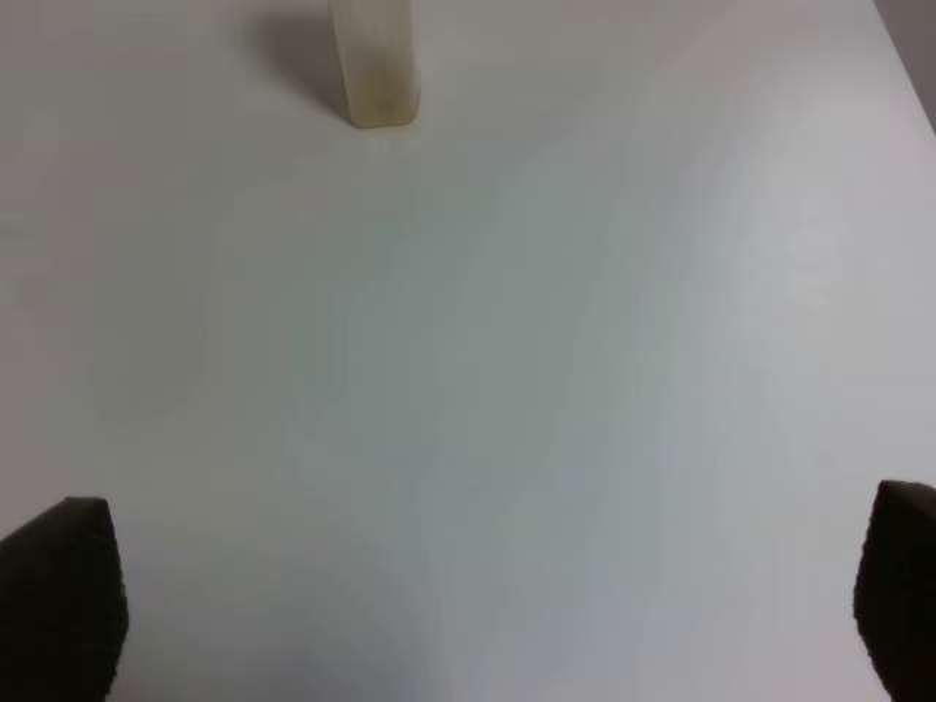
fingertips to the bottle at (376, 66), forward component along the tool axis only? 0.345 m
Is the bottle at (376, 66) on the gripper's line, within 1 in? no
